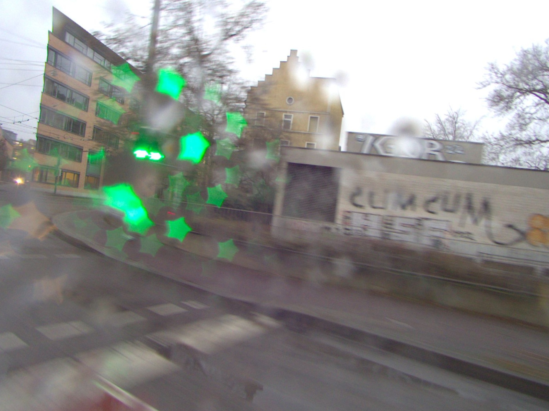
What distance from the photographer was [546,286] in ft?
21.9

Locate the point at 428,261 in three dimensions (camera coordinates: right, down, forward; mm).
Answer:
(3254, 1144, 7205)

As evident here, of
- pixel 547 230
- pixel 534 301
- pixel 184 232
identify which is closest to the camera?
pixel 534 301

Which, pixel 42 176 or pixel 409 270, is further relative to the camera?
pixel 42 176

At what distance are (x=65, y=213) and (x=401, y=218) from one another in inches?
662

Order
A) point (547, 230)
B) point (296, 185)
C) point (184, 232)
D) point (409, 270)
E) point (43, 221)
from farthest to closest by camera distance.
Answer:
1. point (296, 185)
2. point (547, 230)
3. point (43, 221)
4. point (184, 232)
5. point (409, 270)

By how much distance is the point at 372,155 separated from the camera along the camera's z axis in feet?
59.6

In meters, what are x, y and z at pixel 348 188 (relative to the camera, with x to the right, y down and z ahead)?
(3.95, -0.85, 18.31)

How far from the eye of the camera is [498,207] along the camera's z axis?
16.9 m

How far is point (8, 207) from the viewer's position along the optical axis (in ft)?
52.9

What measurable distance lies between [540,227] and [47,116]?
50437 mm

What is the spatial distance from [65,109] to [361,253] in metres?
48.6

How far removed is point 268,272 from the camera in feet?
27.1

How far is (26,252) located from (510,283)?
399 inches

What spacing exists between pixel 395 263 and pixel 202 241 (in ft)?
16.7

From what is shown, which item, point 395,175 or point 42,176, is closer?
point 395,175

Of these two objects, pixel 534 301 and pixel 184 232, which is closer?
pixel 534 301

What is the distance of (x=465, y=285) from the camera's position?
265 inches

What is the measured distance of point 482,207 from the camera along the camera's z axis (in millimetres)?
17041

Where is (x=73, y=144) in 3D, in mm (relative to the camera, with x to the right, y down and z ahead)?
(-27426, -8035, 45864)

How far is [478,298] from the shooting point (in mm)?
6607

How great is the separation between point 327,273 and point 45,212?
52.1 feet

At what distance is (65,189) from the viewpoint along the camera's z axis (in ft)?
149
